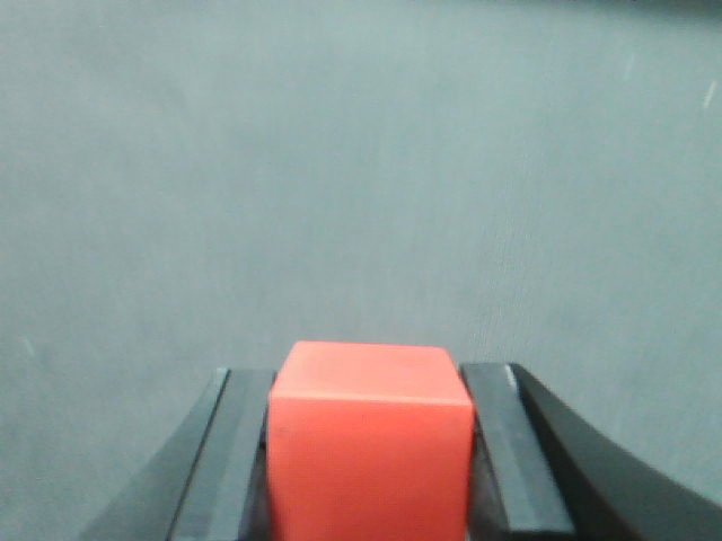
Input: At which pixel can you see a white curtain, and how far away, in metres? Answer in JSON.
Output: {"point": null, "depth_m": null}
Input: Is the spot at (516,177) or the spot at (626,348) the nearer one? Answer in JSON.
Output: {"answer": "spot at (626,348)"}
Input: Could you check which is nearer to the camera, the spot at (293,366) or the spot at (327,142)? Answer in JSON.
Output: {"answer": "spot at (293,366)"}
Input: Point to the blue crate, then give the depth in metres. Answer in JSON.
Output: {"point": null, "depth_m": null}
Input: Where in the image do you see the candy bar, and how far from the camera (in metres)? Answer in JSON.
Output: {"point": null, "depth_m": null}
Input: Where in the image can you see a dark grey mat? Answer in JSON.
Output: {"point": [340, 170]}
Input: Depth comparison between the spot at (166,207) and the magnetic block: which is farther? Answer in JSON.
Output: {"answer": "spot at (166,207)"}
